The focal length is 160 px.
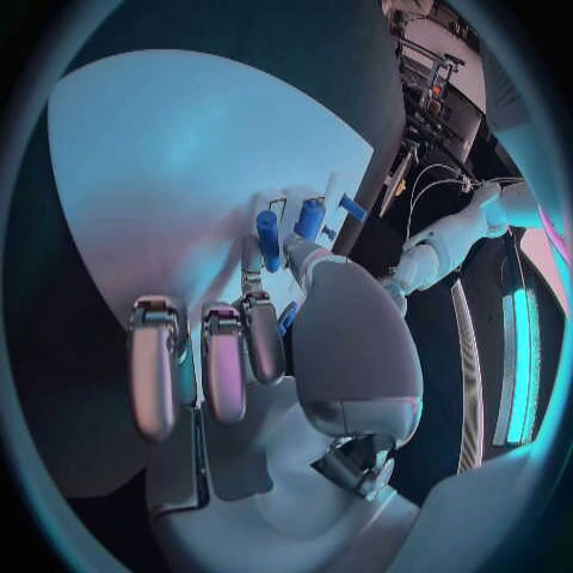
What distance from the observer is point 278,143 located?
0.329 ft

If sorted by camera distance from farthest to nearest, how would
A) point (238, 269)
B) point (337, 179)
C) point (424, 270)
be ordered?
point (424, 270)
point (337, 179)
point (238, 269)

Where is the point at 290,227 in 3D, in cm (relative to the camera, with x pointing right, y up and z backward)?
(0.7, 4.3, -14.7)

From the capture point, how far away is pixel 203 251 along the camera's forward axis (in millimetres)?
104

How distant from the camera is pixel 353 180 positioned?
247 millimetres

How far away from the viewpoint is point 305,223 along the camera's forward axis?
0.467 ft

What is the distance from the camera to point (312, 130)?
114mm

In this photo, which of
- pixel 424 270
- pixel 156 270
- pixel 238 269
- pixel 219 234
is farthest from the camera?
pixel 424 270

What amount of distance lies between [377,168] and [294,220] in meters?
0.378

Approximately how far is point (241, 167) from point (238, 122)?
0.078ft

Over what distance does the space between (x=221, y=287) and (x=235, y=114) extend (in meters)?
0.110

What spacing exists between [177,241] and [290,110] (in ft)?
0.345

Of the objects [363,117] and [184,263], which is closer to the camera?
[184,263]

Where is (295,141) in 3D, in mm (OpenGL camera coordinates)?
(10, 92, -109)

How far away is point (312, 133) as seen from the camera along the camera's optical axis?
0.116 metres

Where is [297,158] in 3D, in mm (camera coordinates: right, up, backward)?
(13, 88, -122)

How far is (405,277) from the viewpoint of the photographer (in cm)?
31.1

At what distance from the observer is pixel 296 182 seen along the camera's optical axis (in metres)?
0.139

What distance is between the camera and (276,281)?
8.80 inches

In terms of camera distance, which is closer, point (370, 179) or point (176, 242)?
point (176, 242)

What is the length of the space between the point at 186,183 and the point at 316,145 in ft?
0.394

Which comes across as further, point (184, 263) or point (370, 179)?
point (370, 179)

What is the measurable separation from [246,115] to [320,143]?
88mm
